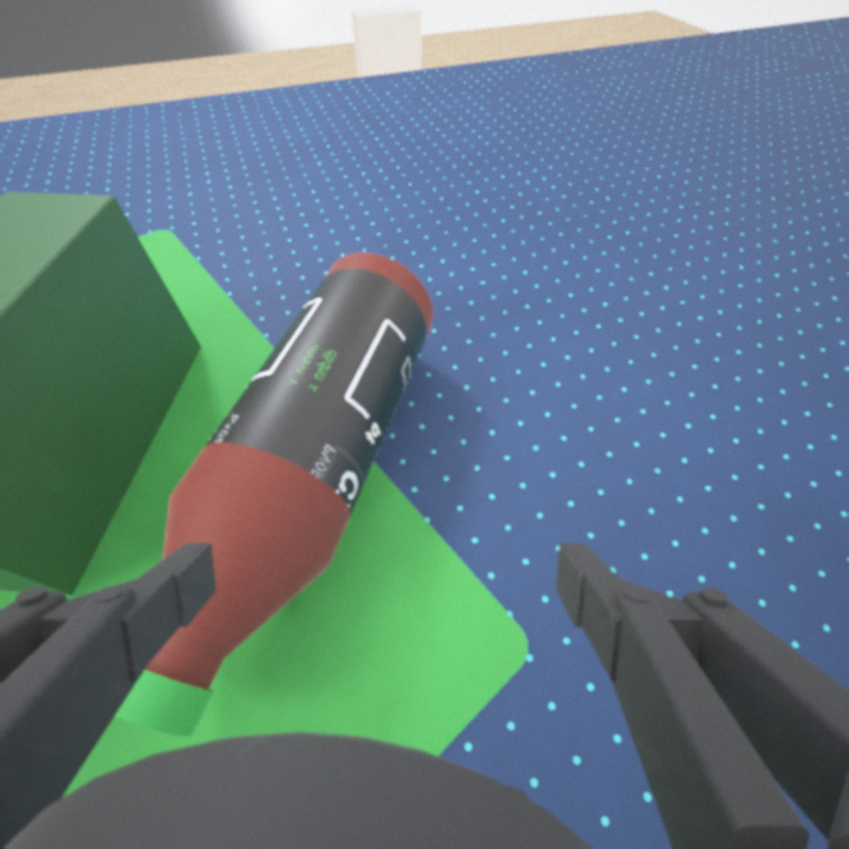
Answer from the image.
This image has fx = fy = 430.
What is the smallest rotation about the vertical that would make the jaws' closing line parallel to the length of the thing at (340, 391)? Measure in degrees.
about 73 deg
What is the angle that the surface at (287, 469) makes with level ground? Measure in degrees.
about 27 deg
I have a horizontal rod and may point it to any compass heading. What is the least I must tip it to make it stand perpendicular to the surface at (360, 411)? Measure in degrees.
about 37 deg
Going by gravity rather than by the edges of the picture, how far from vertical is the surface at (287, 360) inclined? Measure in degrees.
about 74 deg
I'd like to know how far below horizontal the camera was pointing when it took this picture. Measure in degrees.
about 55 deg
